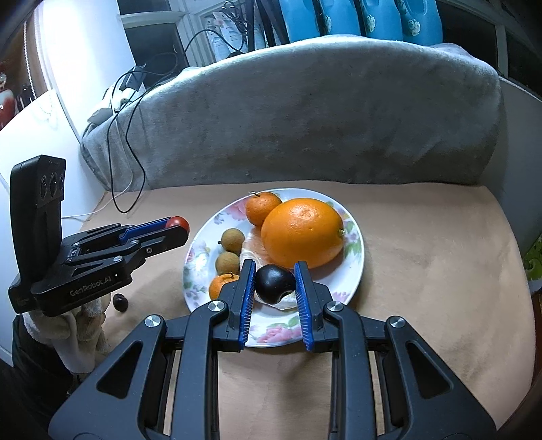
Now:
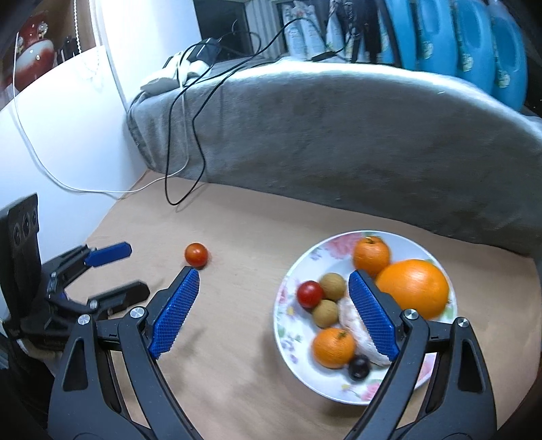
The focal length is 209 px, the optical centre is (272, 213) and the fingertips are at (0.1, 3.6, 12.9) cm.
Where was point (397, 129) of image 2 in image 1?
[267, 96]
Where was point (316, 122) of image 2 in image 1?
[206, 113]
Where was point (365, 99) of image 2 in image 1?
[233, 82]
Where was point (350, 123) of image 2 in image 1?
[229, 105]
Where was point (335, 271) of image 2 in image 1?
[234, 227]
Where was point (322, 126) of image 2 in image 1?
[211, 115]
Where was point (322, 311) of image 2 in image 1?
[220, 261]
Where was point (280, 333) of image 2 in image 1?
[186, 285]
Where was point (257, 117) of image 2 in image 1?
[167, 123]
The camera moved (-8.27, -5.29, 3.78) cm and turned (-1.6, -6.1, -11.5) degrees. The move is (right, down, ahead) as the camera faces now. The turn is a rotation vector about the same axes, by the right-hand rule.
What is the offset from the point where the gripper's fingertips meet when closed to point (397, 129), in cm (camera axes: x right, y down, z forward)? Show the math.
Match in image 1: (267, 96)
Lens distortion: too large to triangulate
Estimated depth ≈ 17.2 cm
Right of the camera ≈ 12.7 cm
Down from the camera ≈ -8.6 cm
From the fingertips = (right, down, depth) - fingertips = (12.7, -8.6, 17.2) - (0.1, 3.6, 12.9) = (12.6, -12.2, 4.3) cm
Is that point where the fingertips would close? no
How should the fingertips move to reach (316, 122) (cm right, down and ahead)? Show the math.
Match in image 1: (206, 113)
Lens distortion: too large to triangulate
Estimated depth ≈ 21.4 cm
Right of the camera ≈ 5.0 cm
Down from the camera ≈ -10.2 cm
From the fingertips = (right, down, depth) - fingertips = (5.0, -10.2, 21.4) - (0.1, 3.6, 12.9) = (4.9, -13.8, 8.5) cm
Is that point where the fingertips would close? no
